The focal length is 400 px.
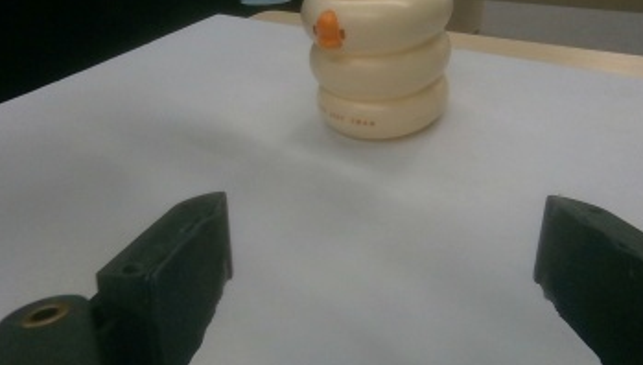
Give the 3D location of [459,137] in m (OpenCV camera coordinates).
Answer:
(0.102, -0.033, 0.288)

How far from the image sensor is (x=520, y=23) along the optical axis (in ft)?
6.741

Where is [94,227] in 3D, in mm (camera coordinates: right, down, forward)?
(-147, 30, 269)

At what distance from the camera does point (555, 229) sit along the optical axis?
86 millimetres

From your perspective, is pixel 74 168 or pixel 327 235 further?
pixel 74 168

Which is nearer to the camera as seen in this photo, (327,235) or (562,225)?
(562,225)

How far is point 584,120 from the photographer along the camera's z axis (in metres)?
0.282

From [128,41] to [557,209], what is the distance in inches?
29.99

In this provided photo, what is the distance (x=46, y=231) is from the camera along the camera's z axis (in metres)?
0.272

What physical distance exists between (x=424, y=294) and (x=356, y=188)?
8.8 cm

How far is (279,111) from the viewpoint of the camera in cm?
35.3

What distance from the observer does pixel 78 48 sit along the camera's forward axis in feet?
2.167

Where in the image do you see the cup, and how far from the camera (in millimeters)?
(380, 52), 255 millimeters

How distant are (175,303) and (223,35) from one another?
1.649ft

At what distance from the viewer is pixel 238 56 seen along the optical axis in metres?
0.461

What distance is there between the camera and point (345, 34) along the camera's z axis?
247 mm

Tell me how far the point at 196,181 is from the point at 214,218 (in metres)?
0.215

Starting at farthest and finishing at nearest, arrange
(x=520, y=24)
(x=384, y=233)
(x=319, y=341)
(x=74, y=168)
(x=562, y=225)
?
(x=520, y=24)
(x=74, y=168)
(x=384, y=233)
(x=319, y=341)
(x=562, y=225)
